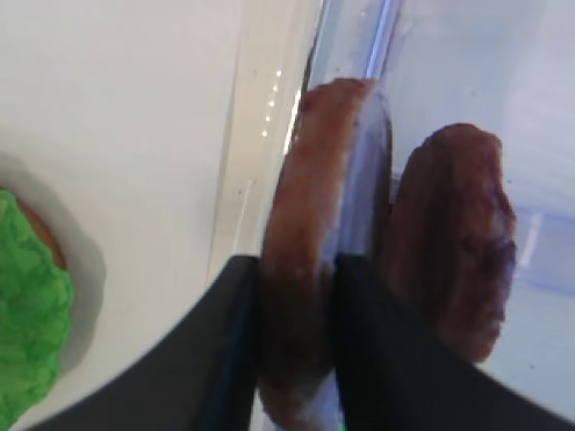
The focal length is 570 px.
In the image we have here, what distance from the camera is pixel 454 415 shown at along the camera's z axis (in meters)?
0.065

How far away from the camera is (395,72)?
22.0 centimetres

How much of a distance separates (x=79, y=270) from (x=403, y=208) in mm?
135

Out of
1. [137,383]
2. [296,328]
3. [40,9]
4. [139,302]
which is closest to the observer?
[137,383]

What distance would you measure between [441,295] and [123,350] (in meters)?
0.151

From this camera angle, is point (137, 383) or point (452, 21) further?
point (452, 21)

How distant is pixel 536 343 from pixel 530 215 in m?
0.058

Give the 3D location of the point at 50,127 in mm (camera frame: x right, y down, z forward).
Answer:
(-92, -34, 222)

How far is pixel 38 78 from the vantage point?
0.710 ft

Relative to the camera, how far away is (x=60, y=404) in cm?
25.5

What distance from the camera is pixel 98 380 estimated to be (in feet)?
0.826

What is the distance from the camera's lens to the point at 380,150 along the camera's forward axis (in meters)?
0.140

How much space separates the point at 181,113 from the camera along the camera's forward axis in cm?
22.1

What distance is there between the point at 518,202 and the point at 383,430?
188 mm

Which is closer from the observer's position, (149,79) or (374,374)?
(374,374)

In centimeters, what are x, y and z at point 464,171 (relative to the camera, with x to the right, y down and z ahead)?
(4.9, -1.2, 15.5)

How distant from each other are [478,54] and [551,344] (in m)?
0.131

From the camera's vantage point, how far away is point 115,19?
211 mm

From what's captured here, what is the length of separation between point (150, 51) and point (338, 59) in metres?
0.072

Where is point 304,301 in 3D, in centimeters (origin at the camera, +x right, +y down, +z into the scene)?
(0.3, 1.6, 10.4)

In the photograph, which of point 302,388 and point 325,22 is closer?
point 302,388

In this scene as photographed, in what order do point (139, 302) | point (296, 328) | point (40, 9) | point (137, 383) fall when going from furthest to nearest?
point (139, 302) → point (40, 9) → point (296, 328) → point (137, 383)

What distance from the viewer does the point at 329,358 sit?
0.111m
